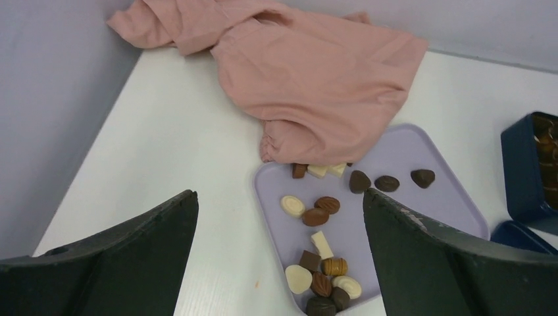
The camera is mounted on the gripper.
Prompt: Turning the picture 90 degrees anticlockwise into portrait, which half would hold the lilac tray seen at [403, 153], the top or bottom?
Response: top

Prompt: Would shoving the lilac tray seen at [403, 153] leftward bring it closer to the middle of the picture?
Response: yes

